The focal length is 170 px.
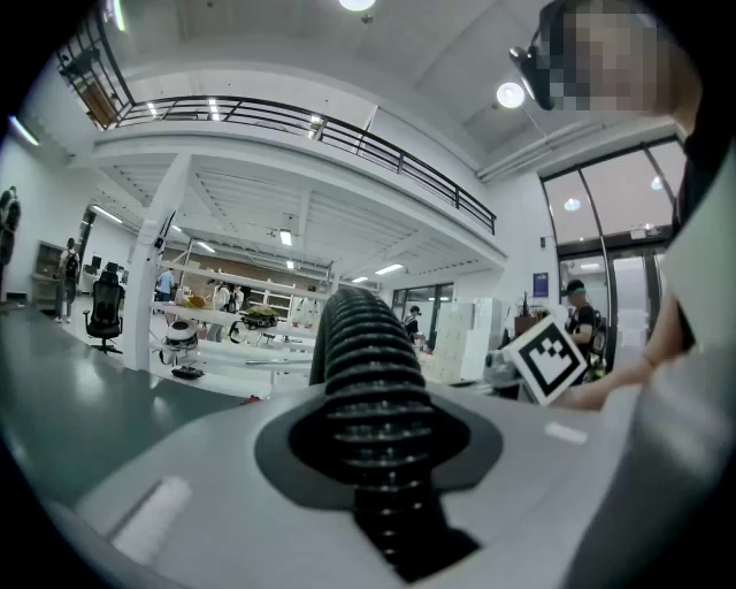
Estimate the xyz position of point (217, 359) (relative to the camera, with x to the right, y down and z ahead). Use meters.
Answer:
(-1.497, 0.629, 1.284)

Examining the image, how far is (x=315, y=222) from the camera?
313.2 centimetres

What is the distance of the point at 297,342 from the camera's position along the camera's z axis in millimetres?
2324

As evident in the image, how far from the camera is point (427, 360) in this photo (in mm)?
4165

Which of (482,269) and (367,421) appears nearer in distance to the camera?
(367,421)

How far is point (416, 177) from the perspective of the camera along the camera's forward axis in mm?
2454

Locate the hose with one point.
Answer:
(362, 368)

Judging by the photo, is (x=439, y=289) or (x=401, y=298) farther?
(x=401, y=298)

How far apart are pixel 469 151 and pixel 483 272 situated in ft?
9.74

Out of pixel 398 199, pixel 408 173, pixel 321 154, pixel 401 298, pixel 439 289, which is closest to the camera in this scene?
pixel 321 154

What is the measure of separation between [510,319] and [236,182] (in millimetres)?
5021

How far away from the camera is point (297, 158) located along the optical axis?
1.55 m

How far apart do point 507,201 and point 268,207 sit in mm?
5138

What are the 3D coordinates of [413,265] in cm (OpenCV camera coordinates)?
(117.0, -85.5, 496.6)

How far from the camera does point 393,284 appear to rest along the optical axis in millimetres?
6800

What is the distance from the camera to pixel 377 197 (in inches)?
77.20

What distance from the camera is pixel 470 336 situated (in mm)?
3263

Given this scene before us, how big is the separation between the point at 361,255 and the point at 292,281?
337.6cm
